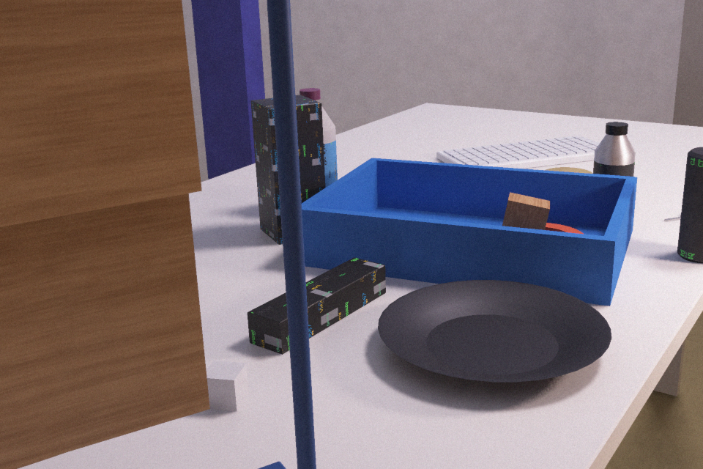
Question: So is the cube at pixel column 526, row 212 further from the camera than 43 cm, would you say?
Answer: yes

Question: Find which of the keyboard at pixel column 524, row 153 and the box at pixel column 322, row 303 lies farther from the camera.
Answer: the keyboard

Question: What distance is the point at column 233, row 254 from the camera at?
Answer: approximately 107.9 cm

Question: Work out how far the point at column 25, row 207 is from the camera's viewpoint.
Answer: approximately 39.2 cm

